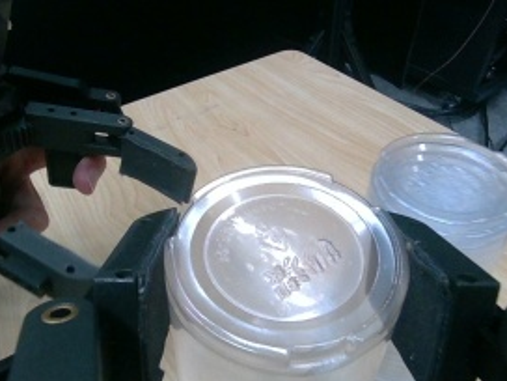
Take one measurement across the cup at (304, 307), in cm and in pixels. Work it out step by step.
Real span ≈ 4.2 cm
Edge pixels: (172, 307), (399, 307)
Apparent span = 399 - 172 = 227 px
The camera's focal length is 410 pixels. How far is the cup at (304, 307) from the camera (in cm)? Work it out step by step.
Distance from the camera = focal length * real span / apparent span = 410 * 4.2 / 227 = 7.6 cm
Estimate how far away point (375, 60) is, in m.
1.46
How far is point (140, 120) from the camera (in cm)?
51.8
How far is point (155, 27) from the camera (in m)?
1.11
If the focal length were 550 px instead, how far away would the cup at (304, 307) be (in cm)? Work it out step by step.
Distance from the camera = focal length * real span / apparent span = 550 * 4.2 / 227 = 10.2 cm
